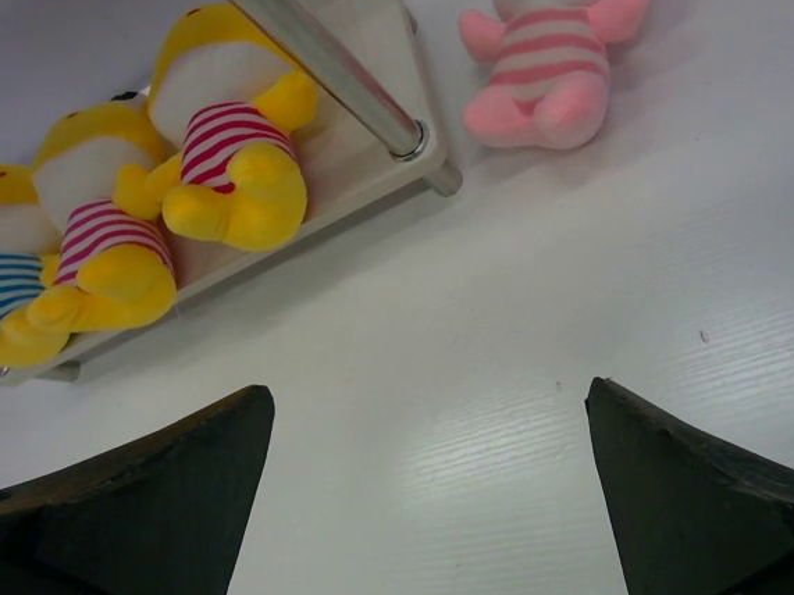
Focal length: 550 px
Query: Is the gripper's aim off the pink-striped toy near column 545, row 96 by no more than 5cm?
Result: No
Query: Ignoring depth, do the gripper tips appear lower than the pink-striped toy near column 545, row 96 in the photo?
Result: Yes
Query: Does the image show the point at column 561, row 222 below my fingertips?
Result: No
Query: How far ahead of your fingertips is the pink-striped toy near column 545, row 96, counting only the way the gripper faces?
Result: 23.3cm
